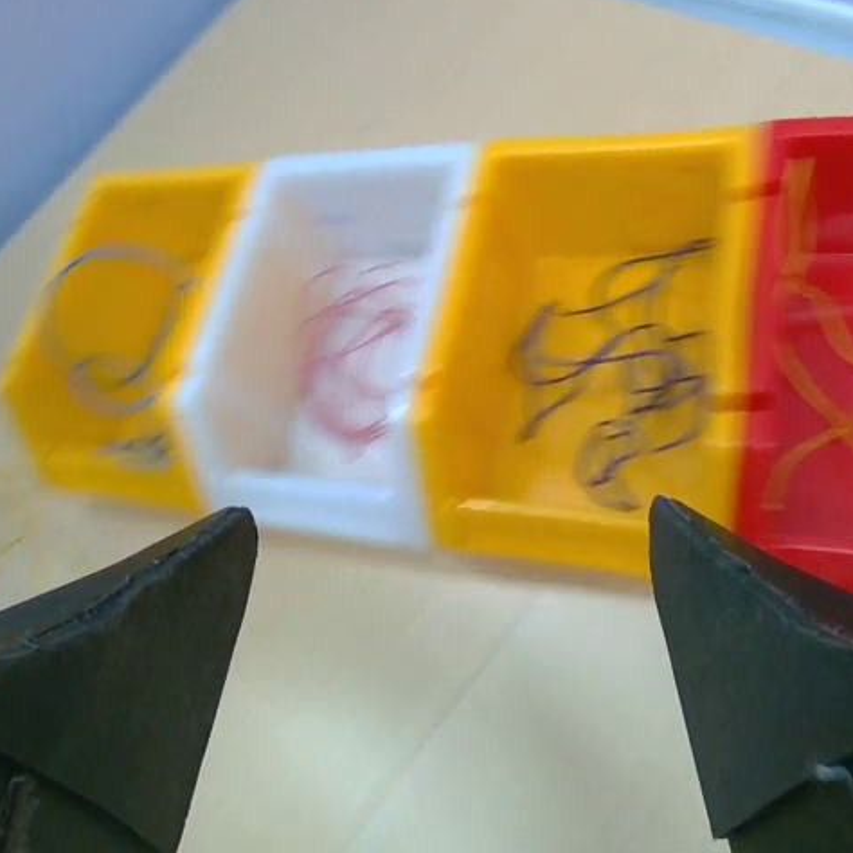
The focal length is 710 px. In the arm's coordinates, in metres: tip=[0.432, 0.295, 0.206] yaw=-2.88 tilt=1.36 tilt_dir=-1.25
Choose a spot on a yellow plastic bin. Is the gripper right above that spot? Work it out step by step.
Yellow plastic bin: pixel (605, 249)
Spot straight below the gripper: (588, 655)
Offset right in the image: about 0.030 m
Offset up in the image: about 0.192 m
Image right, in the arm's axes = (cos(yaw), sin(yaw)) = (cos(-2.88), sin(-2.88)) = (-0.966, -0.259)
Image up, in the arm's axes = (-sin(yaw), cos(yaw)) = (0.259, -0.966)
Move = offset right * image right + offset up * image up = 0.030 * (-0.966, -0.259) + 0.192 * (0.259, -0.966) = (0.021, -0.193) m
Target = tip + move = (0.432, 0.295) + (0.021, -0.193) = (0.453, 0.102) m
Distance to move = sqrt(0.021^2 + (-0.193)^2) = 0.194 m
Lined up (within 0.02 m)? 0.194 >= 0.02, so no
